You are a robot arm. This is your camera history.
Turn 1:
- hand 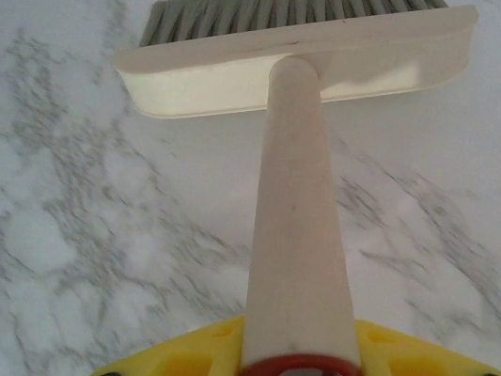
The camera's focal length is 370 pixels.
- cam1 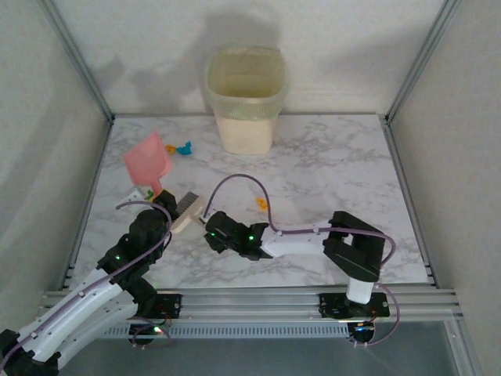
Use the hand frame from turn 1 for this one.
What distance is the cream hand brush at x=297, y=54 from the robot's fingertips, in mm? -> That's about 106 millimetres.
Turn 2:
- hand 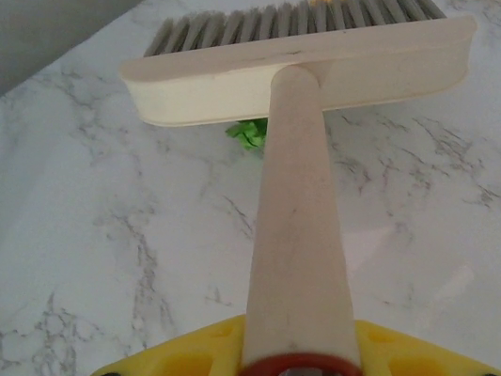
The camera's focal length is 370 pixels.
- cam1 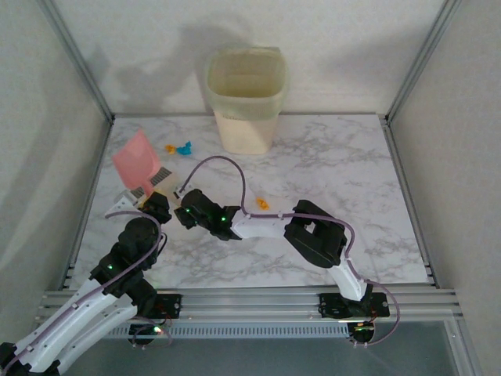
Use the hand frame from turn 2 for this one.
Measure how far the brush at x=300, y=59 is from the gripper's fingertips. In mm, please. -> 106 millimetres in a straight line.
